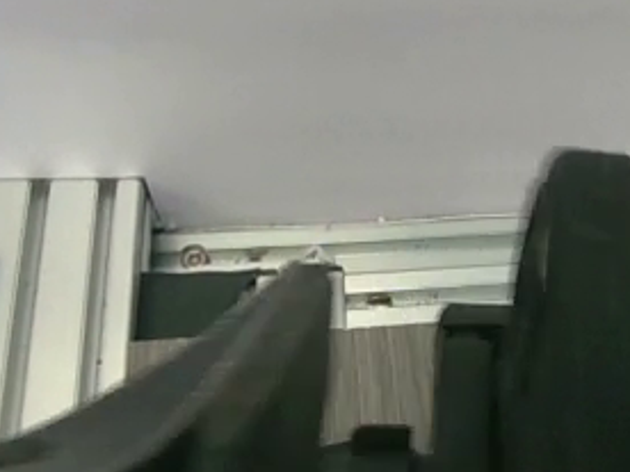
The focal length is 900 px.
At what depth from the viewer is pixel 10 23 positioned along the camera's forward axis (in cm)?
33.7

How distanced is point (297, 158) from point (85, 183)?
9.8 centimetres

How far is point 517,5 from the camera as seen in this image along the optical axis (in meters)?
0.321

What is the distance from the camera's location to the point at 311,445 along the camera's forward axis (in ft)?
0.440

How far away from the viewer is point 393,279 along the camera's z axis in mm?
431

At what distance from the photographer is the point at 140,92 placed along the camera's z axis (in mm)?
375

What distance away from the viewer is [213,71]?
36.2 centimetres

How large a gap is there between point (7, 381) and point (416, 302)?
174 millimetres

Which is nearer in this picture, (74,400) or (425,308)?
(74,400)

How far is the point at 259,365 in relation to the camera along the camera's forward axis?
10.5 centimetres

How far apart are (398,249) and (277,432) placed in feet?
1.109

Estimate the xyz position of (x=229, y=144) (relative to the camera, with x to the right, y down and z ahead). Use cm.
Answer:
(-3.6, -4.1, 41.0)

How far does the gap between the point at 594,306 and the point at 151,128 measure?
0.321m

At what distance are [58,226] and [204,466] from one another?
35.9cm

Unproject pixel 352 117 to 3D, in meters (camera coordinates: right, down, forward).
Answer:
(0.017, -0.051, 0.390)

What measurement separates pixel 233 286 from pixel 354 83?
12.1 cm

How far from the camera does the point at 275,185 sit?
1.452ft

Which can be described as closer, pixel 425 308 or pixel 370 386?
pixel 370 386

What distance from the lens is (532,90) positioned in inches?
14.55

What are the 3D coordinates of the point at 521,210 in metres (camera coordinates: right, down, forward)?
(0.108, -0.013, 0.460)
